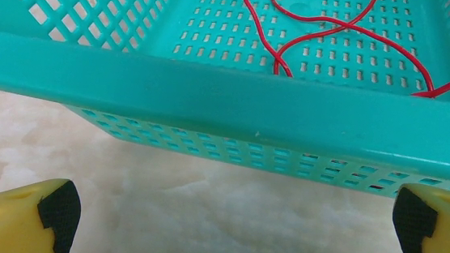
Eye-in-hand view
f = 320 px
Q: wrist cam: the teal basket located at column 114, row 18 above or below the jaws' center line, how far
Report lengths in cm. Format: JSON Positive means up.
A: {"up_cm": 2.2}
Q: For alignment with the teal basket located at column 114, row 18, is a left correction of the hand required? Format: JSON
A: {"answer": true}
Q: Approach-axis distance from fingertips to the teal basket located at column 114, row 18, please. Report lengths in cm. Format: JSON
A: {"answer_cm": 12.0}
